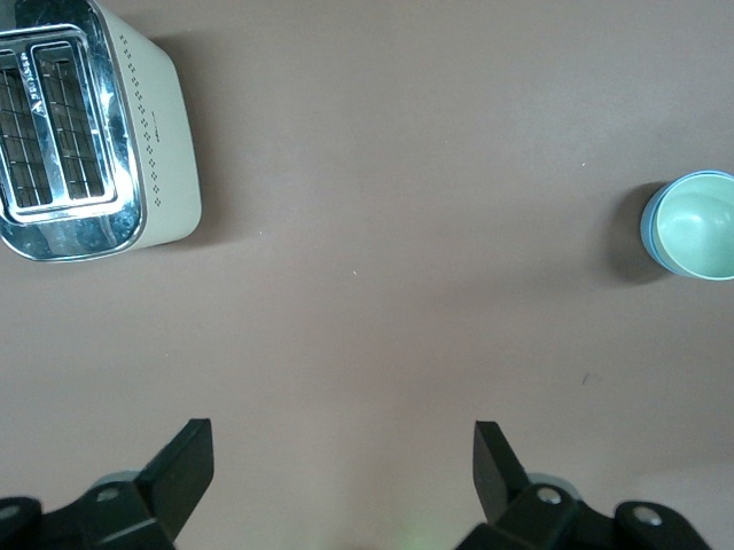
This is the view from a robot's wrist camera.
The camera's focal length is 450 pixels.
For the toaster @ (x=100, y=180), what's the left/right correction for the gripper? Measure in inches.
Left by 10.5 inches.
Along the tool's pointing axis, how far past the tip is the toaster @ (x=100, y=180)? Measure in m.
About 0.299 metres.
